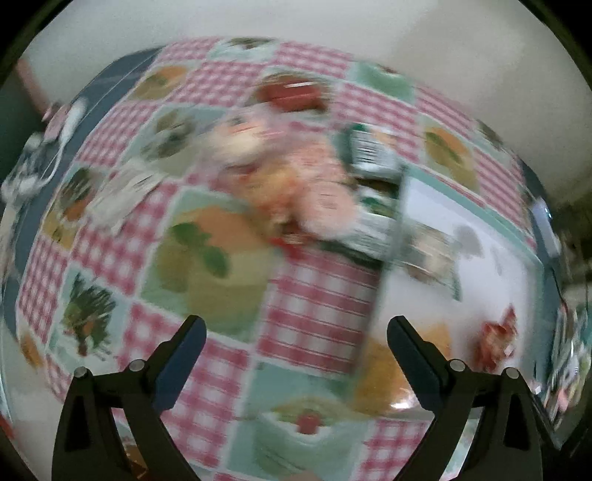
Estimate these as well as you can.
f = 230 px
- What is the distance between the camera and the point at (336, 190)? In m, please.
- 0.176 metres.
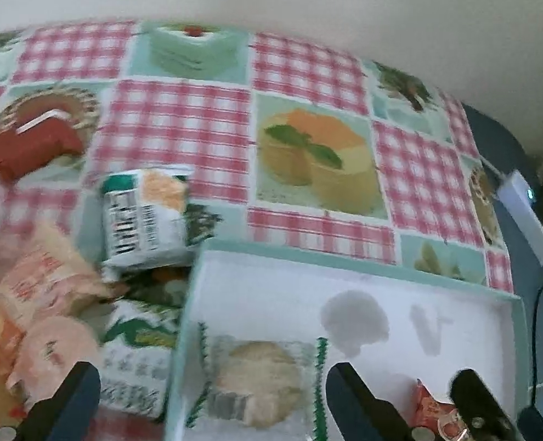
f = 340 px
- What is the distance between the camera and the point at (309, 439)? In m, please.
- 0.177 metres.
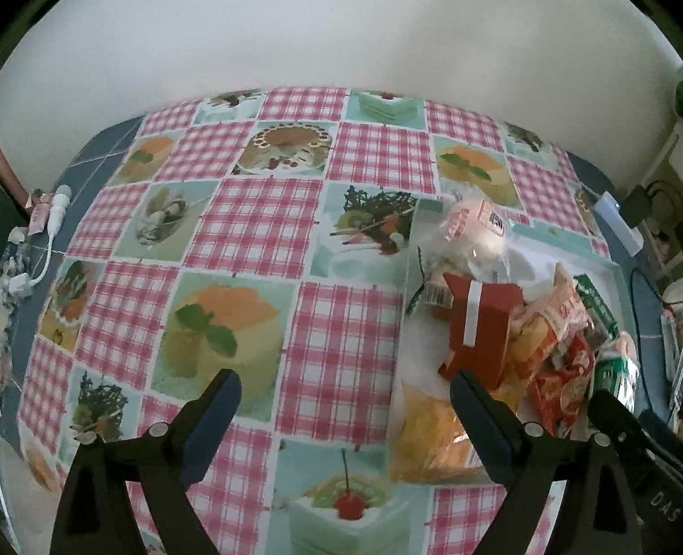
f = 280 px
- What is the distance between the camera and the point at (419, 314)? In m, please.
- 0.213 metres.
